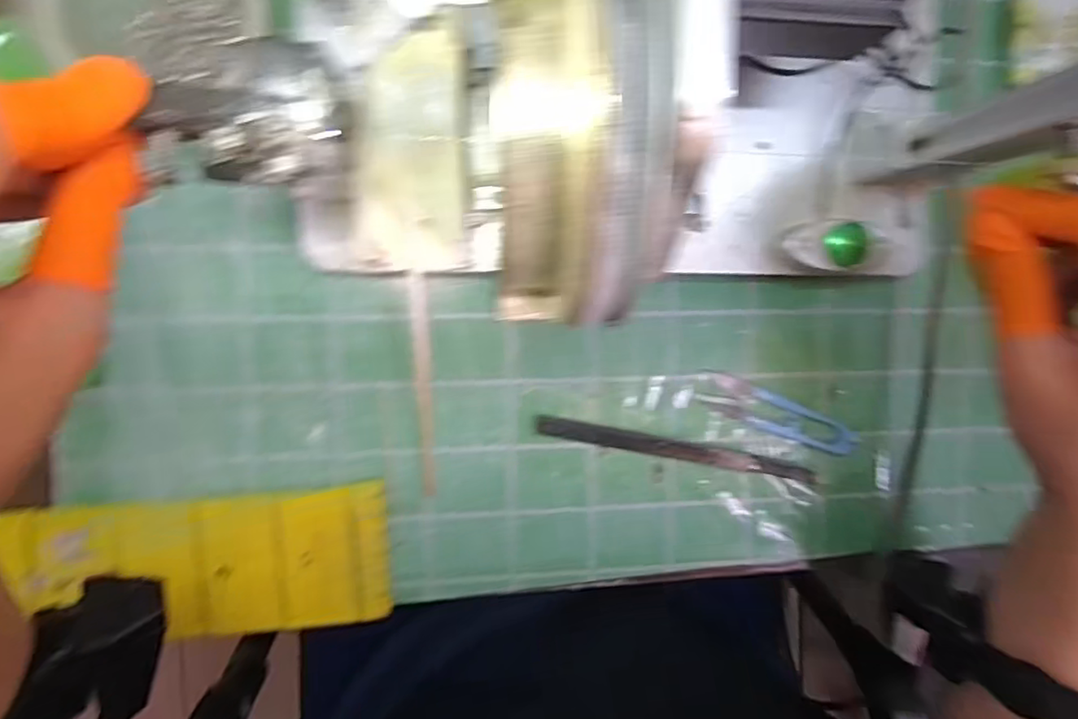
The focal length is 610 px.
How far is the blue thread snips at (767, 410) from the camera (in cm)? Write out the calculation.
Opposite edges: (699, 384), (855, 448)
Actual size ≈ 10.2 cm
Size in pixels = √((855 − 699)² + (448 − 384)²) = 169 px
Distance = focal length × actual size ÷ size in pixels = 610 × 10.2 ÷ 169 = 36.8 cm
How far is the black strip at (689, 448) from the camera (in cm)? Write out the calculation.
Opposite edges: (534, 423), (816, 476)
Actual size ≈ 17.1 cm
Size in pixels = √((816 − 534)² + (476 − 423)²) = 287 px
Distance = focal length × actual size ÷ size in pixels = 610 × 17.1 ÷ 287 = 36.3 cm
